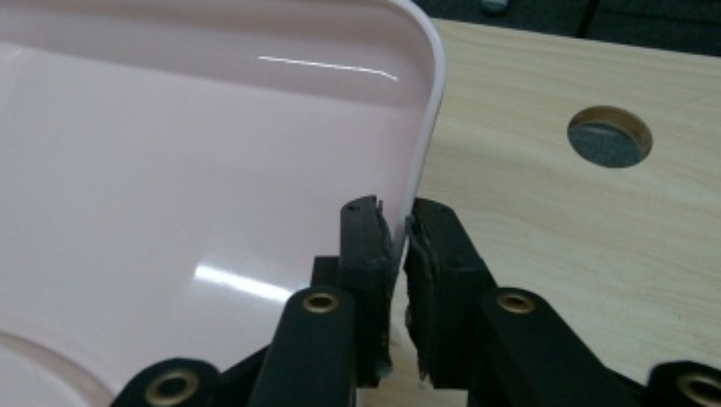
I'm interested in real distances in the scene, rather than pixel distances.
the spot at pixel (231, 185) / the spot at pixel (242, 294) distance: 4.5 cm.
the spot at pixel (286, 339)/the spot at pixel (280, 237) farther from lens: The spot at pixel (280, 237).
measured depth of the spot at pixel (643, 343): 22.0 cm.
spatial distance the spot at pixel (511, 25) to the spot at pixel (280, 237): 127.2 cm.
